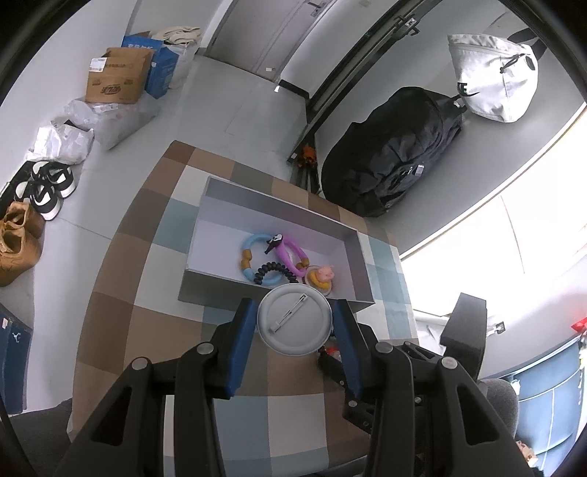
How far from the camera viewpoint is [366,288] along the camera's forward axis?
0.753 ft

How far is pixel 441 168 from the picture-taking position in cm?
45.7

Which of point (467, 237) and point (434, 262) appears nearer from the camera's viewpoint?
point (467, 237)

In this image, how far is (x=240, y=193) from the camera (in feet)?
0.68

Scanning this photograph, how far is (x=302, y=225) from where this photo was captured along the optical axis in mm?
253

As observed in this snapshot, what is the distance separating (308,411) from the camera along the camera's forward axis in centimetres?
18.1

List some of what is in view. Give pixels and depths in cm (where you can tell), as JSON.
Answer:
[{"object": "grey box", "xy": [277, 203], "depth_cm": 22.1}, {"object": "blue ring", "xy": [252, 239]}, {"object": "round silver pin badge", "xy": [293, 330], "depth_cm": 11.7}, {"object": "black bag", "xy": [396, 154], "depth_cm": 45.2}]

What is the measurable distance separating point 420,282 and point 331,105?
32.43 inches

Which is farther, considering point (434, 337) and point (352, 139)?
point (434, 337)

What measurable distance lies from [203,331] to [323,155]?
3.690 ft

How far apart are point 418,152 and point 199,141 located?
0.91 m

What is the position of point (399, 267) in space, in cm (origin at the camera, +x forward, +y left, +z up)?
(39.8, -20.3, -3.2)

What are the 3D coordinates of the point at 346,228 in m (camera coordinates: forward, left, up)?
(0.261, -0.063, 0.026)

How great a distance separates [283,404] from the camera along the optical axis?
174 millimetres

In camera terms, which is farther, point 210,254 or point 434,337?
point 434,337

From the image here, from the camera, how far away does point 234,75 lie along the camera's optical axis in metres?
1.54

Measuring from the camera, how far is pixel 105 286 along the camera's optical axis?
0.14m

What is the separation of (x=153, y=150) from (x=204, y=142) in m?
0.26
